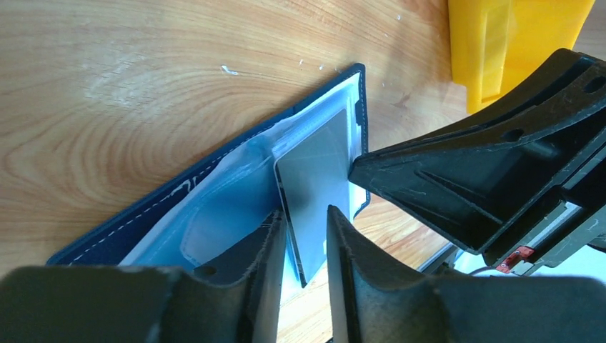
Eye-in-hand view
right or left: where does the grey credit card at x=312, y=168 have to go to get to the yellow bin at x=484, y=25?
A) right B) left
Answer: A
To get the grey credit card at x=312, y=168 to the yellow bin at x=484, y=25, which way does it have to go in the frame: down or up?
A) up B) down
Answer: A
